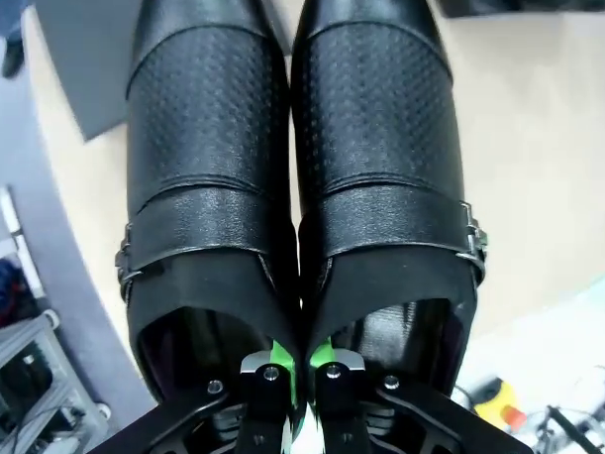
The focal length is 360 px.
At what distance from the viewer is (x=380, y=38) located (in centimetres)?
12.2

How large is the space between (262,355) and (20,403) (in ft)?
4.765

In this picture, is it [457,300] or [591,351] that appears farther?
[591,351]

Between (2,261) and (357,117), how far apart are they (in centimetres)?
167.3

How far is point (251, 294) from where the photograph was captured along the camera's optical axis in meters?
0.106

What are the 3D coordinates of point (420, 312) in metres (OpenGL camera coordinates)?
(0.043, -0.031, -0.123)

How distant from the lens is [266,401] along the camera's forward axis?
9.3 cm

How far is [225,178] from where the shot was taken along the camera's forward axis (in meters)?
0.115

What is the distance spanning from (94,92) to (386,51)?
0.882 ft

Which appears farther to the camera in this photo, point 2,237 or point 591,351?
point 2,237

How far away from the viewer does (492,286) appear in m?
0.400

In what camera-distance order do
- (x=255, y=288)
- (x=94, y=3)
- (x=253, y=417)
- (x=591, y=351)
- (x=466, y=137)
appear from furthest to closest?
(x=591, y=351), (x=466, y=137), (x=94, y=3), (x=255, y=288), (x=253, y=417)

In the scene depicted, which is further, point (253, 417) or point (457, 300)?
point (457, 300)

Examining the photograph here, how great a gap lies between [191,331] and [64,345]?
163.7 cm

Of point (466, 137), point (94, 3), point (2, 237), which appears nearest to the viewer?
point (94, 3)

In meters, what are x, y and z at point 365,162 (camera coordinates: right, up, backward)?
(0.021, 0.022, -0.117)

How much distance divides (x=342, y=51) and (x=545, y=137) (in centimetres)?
38.6

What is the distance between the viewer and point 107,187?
0.353m

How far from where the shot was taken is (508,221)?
1.269 feet

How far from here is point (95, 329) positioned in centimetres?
130.0

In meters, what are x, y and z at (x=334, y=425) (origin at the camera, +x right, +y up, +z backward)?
(0.008, -0.050, -0.081)

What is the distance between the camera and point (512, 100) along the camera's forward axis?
0.362m

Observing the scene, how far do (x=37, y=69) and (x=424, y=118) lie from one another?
441 millimetres
